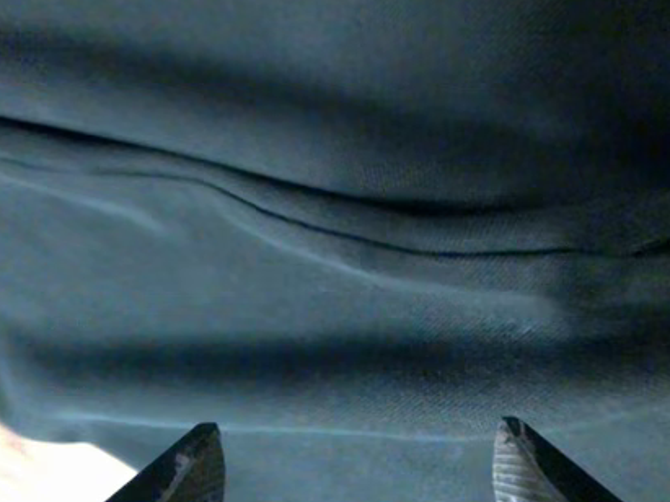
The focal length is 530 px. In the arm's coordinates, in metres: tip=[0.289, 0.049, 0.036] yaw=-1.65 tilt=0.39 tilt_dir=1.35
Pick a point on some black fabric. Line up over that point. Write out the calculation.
Black fabric: at (292, 209)
Where the gripper would land: (430, 334)
Error right in the picture ≈ -0.038 m
Error up in the picture ≈ 0.031 m
Picture right, in the arm's axes = (cos(yaw), sin(yaw)) = (cos(-1.65), sin(-1.65)) = (-0.079, -0.997)
Picture up, in the arm's axes = (-sin(yaw), cos(yaw)) = (0.997, -0.079)
Move = error right * picture right + error up * picture up = -0.038 * (-0.079, -0.997) + 0.031 * (0.997, -0.079) = (0.034, 0.035) m
New position = tip + move = (0.289, 0.049) + (0.034, 0.035) = (0.323, 0.084) m
Length of the move = sqrt(0.034^2 + 0.035^2) = 0.049 m
Lined up before moving (within 0.02 m)? 0.049 >= 0.02, so no
